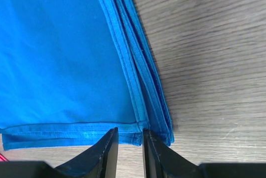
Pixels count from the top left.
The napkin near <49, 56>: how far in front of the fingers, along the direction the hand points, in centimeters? 4.8 centimeters
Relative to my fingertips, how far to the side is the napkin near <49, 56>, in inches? 2.5 inches left
